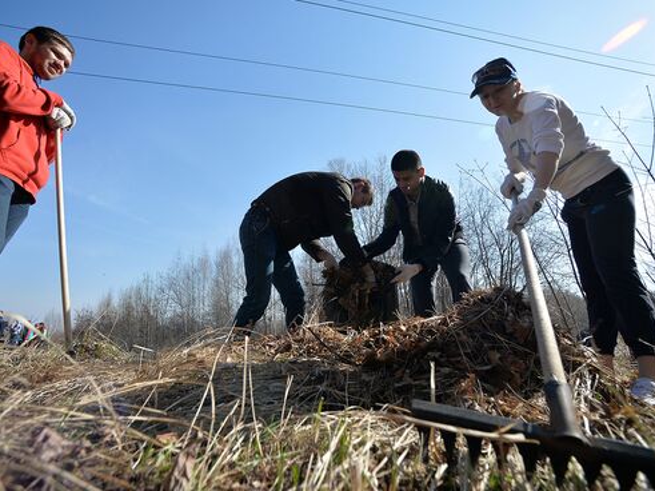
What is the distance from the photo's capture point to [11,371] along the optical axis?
144 cm

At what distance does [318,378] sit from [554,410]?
39.5 inches

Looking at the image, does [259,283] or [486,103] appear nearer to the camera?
[486,103]

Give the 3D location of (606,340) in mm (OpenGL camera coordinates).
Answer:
(1603, -550, -2193)

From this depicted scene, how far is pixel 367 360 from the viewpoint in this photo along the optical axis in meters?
1.79

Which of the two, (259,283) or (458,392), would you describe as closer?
(458,392)

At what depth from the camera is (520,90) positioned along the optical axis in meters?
2.30

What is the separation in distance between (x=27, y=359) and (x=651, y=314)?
2956mm

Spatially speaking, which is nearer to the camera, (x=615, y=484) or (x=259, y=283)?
(x=615, y=484)

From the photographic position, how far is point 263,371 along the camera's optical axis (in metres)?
1.88

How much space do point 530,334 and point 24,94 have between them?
9.31 ft

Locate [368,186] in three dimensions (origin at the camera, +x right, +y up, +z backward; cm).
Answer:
(44, 63, -408)

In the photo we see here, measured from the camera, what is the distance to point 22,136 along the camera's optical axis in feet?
6.74

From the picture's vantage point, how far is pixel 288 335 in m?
2.64

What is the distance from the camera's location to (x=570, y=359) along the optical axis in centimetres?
171

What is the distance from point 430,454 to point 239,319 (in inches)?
91.4

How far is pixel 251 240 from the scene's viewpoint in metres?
3.35

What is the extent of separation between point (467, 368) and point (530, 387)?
0.88ft

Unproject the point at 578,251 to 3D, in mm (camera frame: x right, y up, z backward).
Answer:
(1486, -37, -2259)

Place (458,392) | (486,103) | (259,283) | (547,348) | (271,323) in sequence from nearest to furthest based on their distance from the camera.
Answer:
(547,348)
(458,392)
(486,103)
(259,283)
(271,323)

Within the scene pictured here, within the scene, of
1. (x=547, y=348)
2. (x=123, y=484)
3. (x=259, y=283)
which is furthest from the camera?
(x=259, y=283)

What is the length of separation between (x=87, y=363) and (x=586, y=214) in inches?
116

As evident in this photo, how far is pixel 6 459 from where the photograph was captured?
2.04 ft
